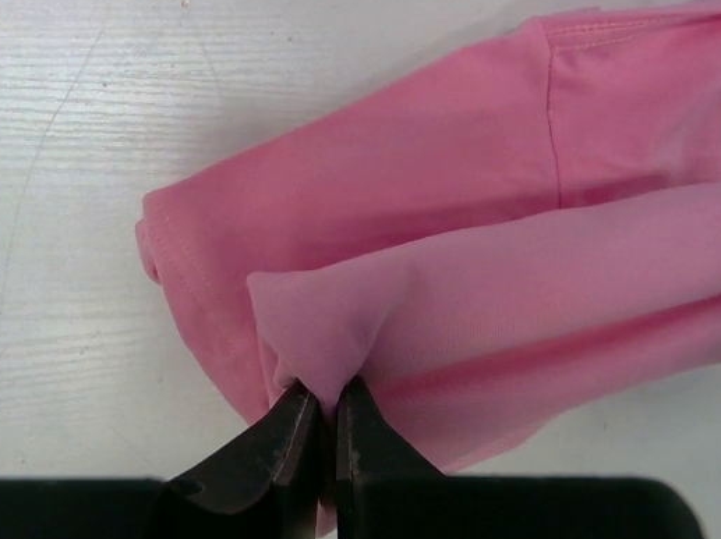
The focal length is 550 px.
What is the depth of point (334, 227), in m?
0.216
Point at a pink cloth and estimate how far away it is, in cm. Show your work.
Pixel: (589, 109)
Opposite edges: (446, 57), (560, 410)
Span in pixels = sqrt((560 - 446)**2 + (410 - 57)**2) = 371 px
True span ~ 14.2 cm
Depth = focal length * true span / span in pixels = 550 * 14.2 / 371 = 21.1 cm
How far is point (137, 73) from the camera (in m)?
0.198
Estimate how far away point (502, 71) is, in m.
0.217
